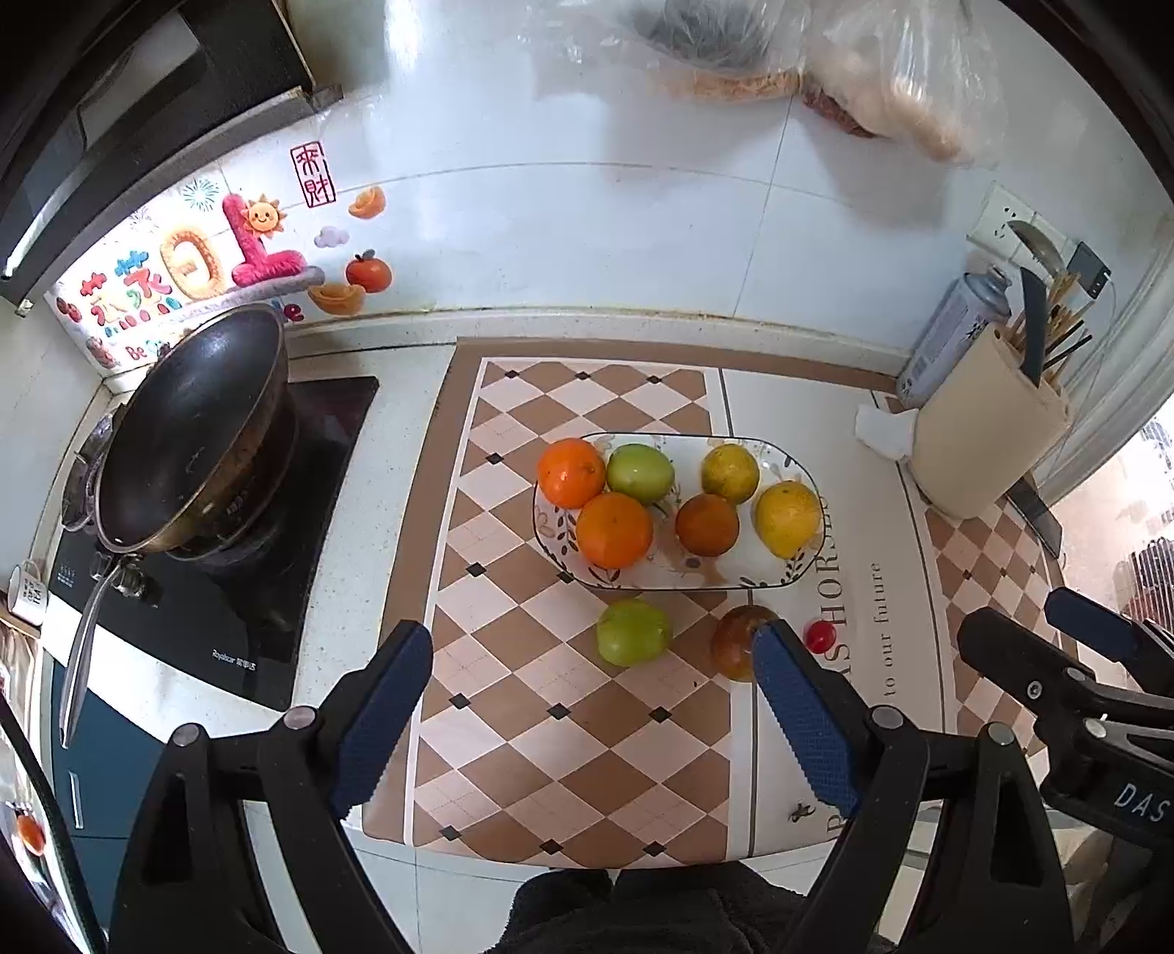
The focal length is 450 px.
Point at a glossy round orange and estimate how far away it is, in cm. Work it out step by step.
Location: (613, 528)
Edge pixels: (614, 492), (614, 569)
Apparent span = 569 - 492 = 77 px
Actual span ~ 6.2 cm
Distance = focal length * actual span / apparent span = 450 * 6.2 / 77 = 36.2 cm
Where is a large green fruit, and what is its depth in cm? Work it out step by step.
Location: (633, 630)
Edge pixels: (597, 640), (670, 622)
Apparent span = sqrt((670 - 597)**2 + (640 - 622)**2) = 75 px
Actual span ~ 5.8 cm
Distance = focal length * actual span / apparent span = 450 * 5.8 / 75 = 34.8 cm
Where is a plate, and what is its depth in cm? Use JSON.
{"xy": [748, 564], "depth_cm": 38.9}
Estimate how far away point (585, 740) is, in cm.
32.6
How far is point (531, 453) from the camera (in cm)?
45.5
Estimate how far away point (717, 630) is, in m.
0.341
